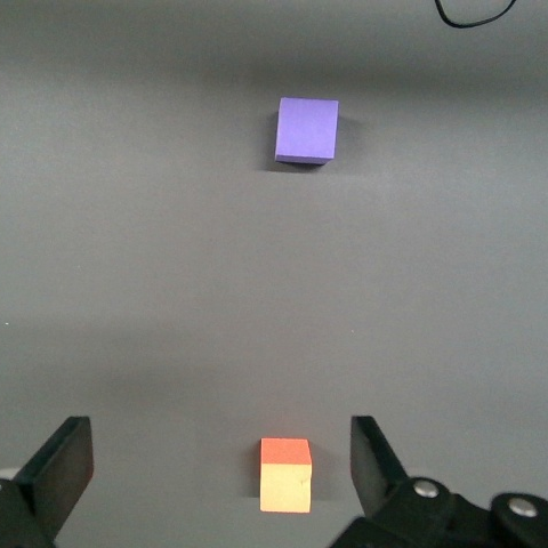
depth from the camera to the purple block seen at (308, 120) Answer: Close to 46.8 cm.
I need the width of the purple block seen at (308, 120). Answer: Probably around 6.2 cm.
